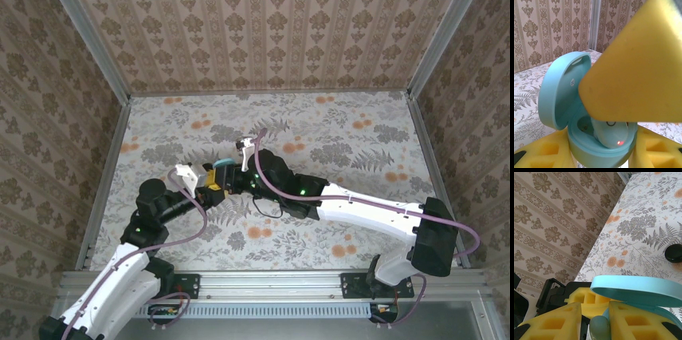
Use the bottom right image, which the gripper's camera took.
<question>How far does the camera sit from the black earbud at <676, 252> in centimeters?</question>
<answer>About 32.6 cm</answer>
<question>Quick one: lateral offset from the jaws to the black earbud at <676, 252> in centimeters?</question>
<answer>Right 19.9 cm</answer>
